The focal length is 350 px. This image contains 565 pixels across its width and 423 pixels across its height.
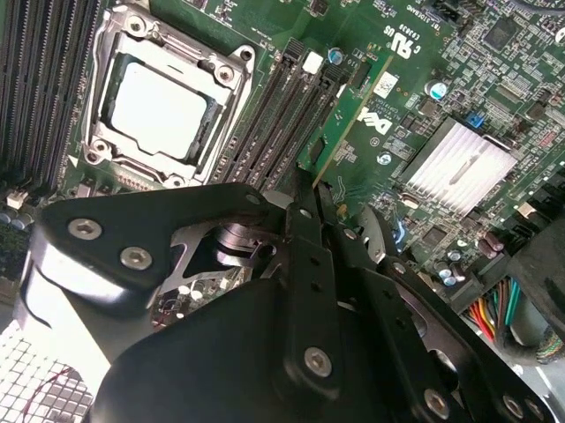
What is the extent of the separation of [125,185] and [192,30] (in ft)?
0.332

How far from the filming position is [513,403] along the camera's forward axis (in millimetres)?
81

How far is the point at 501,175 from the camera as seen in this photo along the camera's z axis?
18.9 cm

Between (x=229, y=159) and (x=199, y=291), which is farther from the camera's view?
(x=199, y=291)

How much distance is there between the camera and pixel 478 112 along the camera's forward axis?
0.606 feet

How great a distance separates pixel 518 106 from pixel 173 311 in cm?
25.7

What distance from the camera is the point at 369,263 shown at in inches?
4.70

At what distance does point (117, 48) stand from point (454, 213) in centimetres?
21.1

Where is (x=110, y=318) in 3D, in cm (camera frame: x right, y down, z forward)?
(-3.5, 2.2, 7.1)

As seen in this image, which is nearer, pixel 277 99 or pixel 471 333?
pixel 471 333

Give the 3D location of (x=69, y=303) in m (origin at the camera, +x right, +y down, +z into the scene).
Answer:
(-0.042, 0.019, 0.069)

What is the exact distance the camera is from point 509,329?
0.200 meters

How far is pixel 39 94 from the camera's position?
0.186 m

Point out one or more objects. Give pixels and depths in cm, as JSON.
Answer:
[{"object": "long thin green RAM stick", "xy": [349, 122], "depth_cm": 15.9}]

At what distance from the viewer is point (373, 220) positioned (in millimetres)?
175

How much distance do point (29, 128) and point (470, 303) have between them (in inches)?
11.39

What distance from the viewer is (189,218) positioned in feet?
0.308
